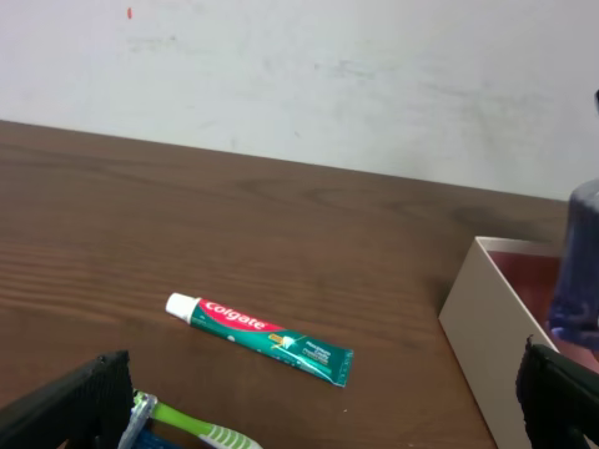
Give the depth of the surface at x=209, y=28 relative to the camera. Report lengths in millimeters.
510 mm
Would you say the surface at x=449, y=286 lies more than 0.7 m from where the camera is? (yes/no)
no
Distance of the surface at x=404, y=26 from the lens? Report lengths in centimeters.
50.9 cm
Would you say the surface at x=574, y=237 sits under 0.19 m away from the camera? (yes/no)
no
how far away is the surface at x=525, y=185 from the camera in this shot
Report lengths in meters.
0.641 m
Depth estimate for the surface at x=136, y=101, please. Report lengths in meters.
0.561 m
